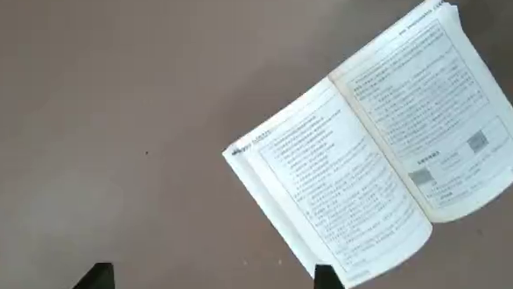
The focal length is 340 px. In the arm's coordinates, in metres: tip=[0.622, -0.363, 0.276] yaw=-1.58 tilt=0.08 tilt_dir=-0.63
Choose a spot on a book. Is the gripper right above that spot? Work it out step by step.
Book: pixel (373, 180)
Where the gripper would land: (221, 185)
Offset right in the picture ≈ 0.182 m
Offset up in the picture ≈ 0.009 m
Picture right, in the arm's axes = (cos(yaw), sin(yaw)) = (cos(-1.58), sin(-1.58)) = (-0.009, -1.000)
Picture up, in the arm's axes = (-sin(yaw), cos(yaw)) = (1.000, -0.009)
Move = offset right * picture right + offset up * picture up = 0.182 * (-0.009, -1.000) + 0.009 * (1.000, -0.009) = (0.007, -0.182) m
Target = tip + move = (0.622, -0.363) + (0.007, -0.182) = (0.629, -0.545) m
Distance to move = sqrt(0.007^2 + (-0.182)^2) = 0.182 m
Lined up (within 0.02 m)? 0.182 >= 0.02, so no
